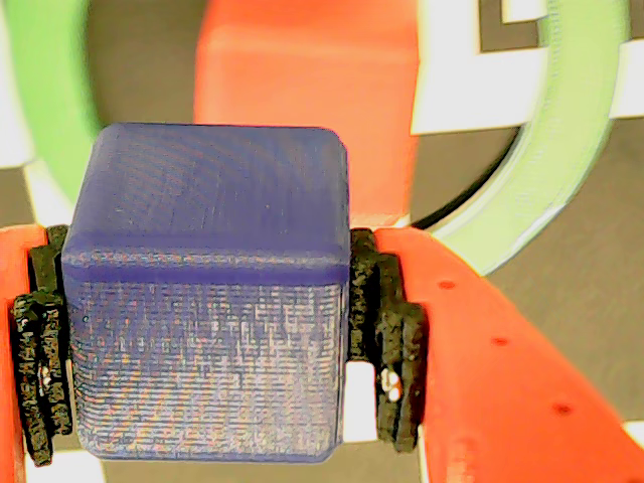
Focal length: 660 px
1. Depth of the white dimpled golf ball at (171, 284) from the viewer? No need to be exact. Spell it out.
no white dimpled golf ball visible
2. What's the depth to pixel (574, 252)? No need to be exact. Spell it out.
ten centimetres
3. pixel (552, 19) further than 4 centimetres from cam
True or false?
true
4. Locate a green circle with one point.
(564, 141)
